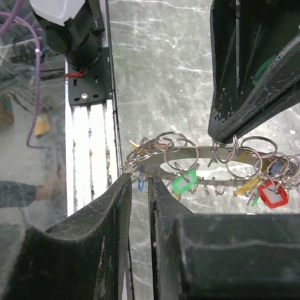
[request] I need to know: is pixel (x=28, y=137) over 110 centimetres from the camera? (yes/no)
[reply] no
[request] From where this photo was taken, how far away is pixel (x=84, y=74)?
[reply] Pixel (x=84, y=74) has a depth from the camera of 48.8 centimetres.
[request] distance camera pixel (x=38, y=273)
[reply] Pixel (x=38, y=273) appears at a camera distance of 3.6 centimetres.
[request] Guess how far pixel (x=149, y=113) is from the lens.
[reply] Pixel (x=149, y=113) is at a depth of 46.3 centimetres.
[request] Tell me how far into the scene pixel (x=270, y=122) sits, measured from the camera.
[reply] The estimated depth of pixel (x=270, y=122) from the camera is 42.9 centimetres.
